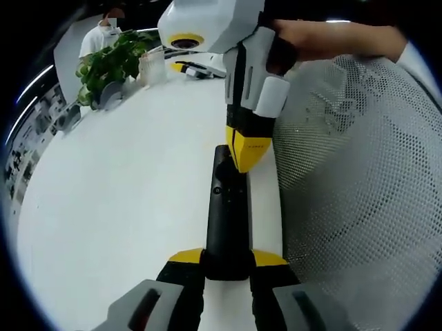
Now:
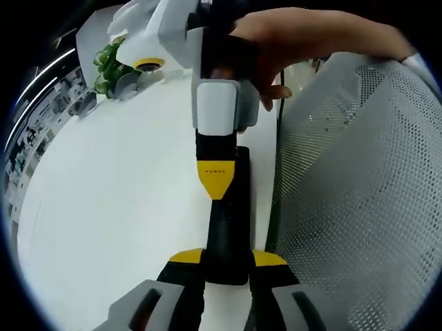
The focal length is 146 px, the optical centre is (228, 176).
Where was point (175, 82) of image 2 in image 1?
[160, 86]
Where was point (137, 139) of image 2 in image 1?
[133, 144]
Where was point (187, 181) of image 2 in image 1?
[195, 175]
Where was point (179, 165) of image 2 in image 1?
[183, 161]
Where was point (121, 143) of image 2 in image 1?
[116, 149]
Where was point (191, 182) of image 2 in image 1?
[200, 176]
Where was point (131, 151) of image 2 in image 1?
[129, 156]
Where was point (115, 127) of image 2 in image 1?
[106, 136]
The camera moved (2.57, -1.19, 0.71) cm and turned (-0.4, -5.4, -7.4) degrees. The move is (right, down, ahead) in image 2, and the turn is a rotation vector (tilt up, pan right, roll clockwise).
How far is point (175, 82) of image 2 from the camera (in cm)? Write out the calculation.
Match in image 1: (160, 86)
Lens distortion: too large to triangulate
Estimated depth ~ 37.9 cm
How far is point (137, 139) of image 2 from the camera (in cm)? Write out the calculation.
Match in image 1: (133, 144)
Lens distortion: too large to triangulate
Estimated depth ~ 21.5 cm
